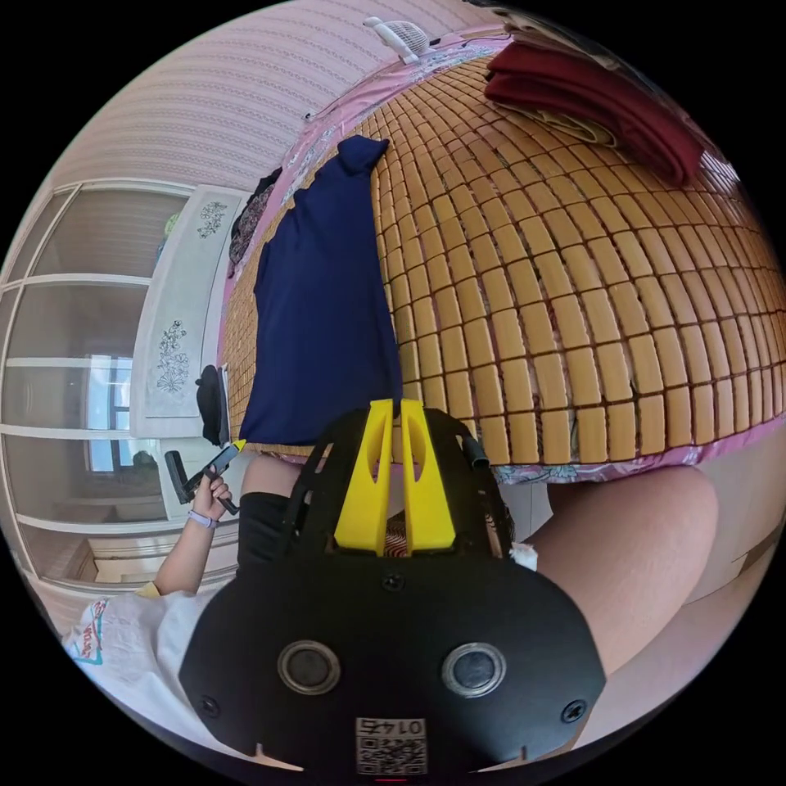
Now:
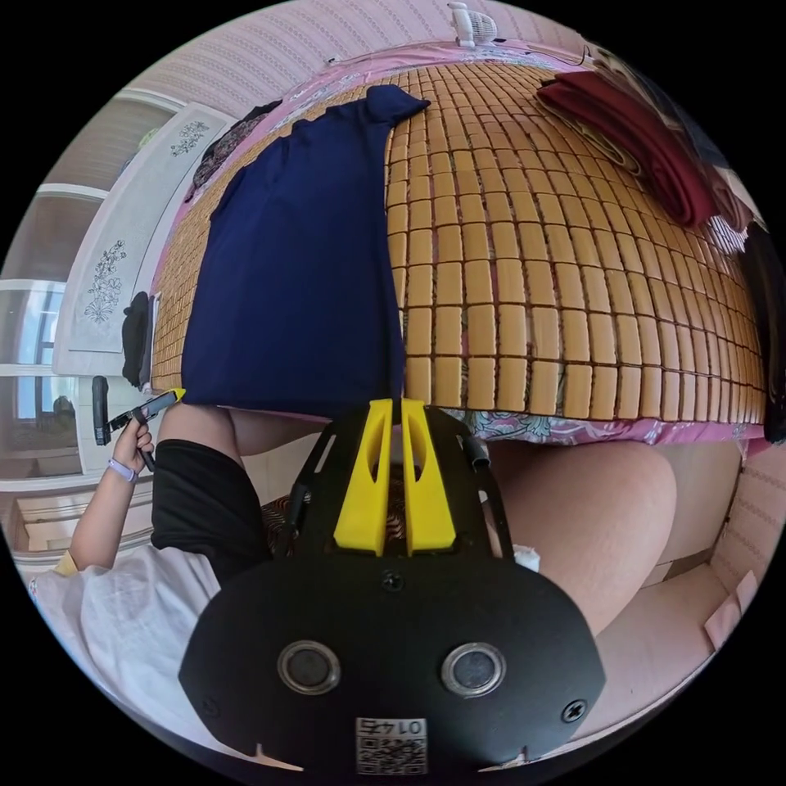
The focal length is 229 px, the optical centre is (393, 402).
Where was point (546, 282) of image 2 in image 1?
[545, 325]
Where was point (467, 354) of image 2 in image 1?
[478, 416]
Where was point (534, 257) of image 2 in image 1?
[529, 300]
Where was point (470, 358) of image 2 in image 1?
[481, 419]
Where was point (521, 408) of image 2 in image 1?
[535, 459]
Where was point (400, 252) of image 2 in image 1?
[408, 325]
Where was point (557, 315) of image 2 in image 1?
[560, 360]
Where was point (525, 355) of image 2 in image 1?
[532, 408]
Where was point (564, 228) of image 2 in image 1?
[555, 253]
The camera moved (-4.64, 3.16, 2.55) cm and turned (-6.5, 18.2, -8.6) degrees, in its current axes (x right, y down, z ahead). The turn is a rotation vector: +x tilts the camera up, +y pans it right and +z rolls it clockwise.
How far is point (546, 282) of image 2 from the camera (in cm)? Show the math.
Same point in image 1: (545, 325)
Lens distortion: too large to triangulate
Depth by eye ≈ 13.9 cm
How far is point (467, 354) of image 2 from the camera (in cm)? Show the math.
Same point in image 1: (478, 416)
Lens distortion: small
With the camera's turn undone = (478, 416) rotated by (6.5, -18.2, 8.6) degrees = (401, 396)
Shift in x = 401 - 467 = -66 px
Pixels from centre = 401 - 393 = 8 px
Depth = (focal length · move right - pixels from centre · move ahead) / shift = (229 · (-4.64) - 8 · 2.55) / (-66) = (-1062.56 - 20.4) / (-66) = -1082.96 / (-66) = 16.4 cm
